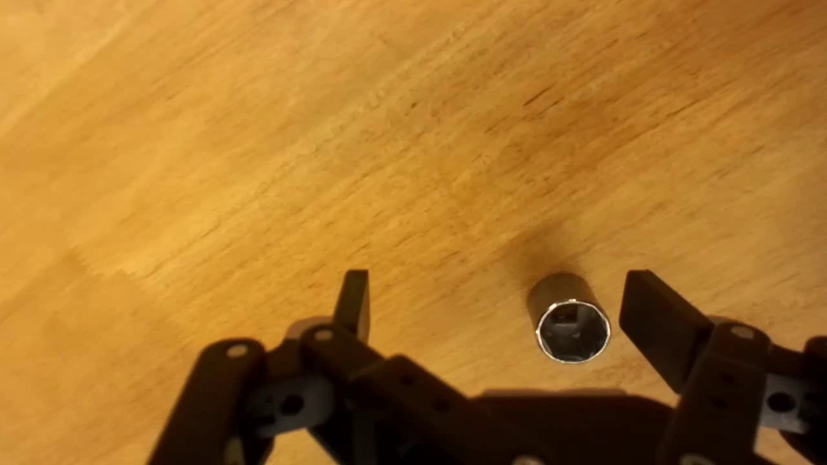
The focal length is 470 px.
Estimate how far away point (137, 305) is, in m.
0.23
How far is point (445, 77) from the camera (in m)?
0.19
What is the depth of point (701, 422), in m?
0.08
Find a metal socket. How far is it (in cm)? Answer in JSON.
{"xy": [572, 328], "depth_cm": 18.2}
